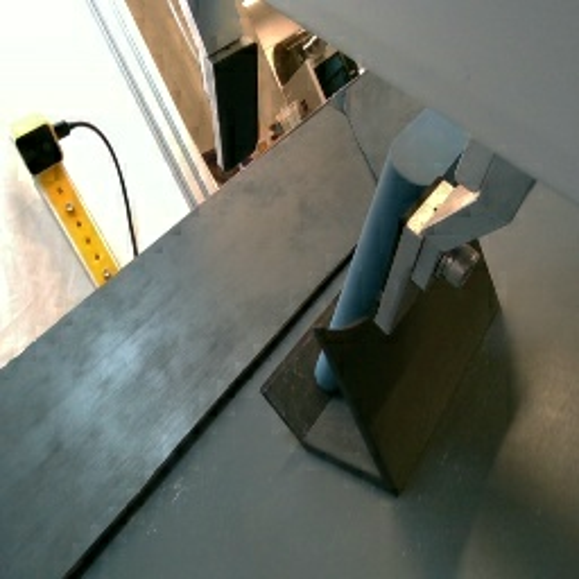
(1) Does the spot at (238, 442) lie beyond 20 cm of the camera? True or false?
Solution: True.
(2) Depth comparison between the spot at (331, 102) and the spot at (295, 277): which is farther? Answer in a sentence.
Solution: Between the spot at (331, 102) and the spot at (295, 277), the greater distance from the camera belongs to the spot at (331, 102).
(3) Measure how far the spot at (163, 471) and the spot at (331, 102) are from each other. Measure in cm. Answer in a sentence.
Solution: The vector from the spot at (163, 471) to the spot at (331, 102) has a length of 52.5 cm.
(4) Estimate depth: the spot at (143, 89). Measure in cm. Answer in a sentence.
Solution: The z-distance from the camera to the spot at (143, 89) is 53.5 cm.
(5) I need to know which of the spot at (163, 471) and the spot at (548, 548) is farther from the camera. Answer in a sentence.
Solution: When the spot at (163, 471) and the spot at (548, 548) are compared by camera distance, the farther is the spot at (163, 471).
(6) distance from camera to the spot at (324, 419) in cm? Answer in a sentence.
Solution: The spot at (324, 419) appears at a camera distance of 23.4 cm.
